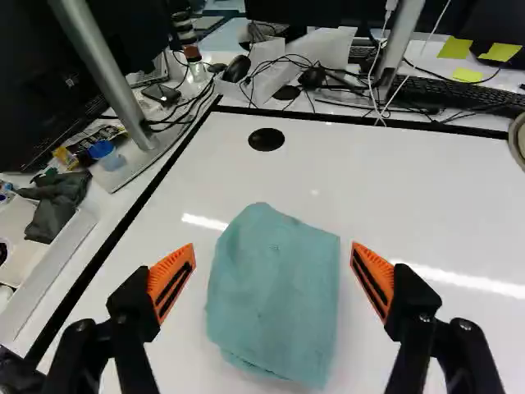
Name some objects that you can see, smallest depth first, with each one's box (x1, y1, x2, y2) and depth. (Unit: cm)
teal cloth: [206, 203, 340, 388]; 23.7 cm
silver monitor stand: [48, 0, 187, 193]; 27.1 cm
silver monitor stand: [374, 0, 426, 90]; 36.4 cm
dark gray cloth: [16, 172, 92, 244]; 42.0 cm
yellow sticky note: [437, 36, 472, 59]; 47.7 cm
black keyboard: [387, 75, 525, 118]; 48.5 cm
black computer mouse: [221, 55, 251, 83]; 55.7 cm
white cardboard box: [215, 26, 357, 107]; 56.8 cm
black computer mouse: [298, 67, 326, 89]; 57.6 cm
yellow sticky note: [453, 67, 483, 82]; 59.8 cm
black smartphone: [141, 84, 181, 107]; 66.6 cm
black keyboard: [348, 46, 377, 64]; 66.9 cm
black computer mouse: [208, 63, 227, 74]; 80.0 cm

